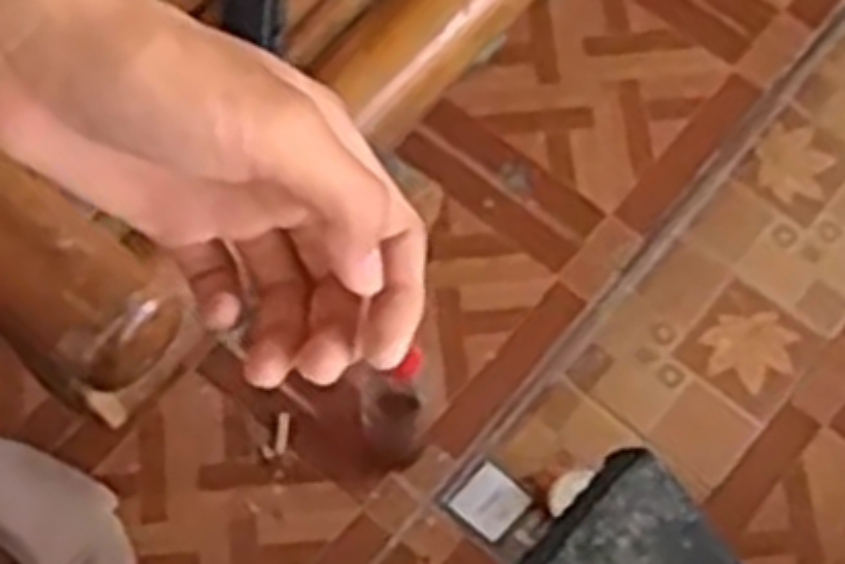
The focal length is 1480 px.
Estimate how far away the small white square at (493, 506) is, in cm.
138.3
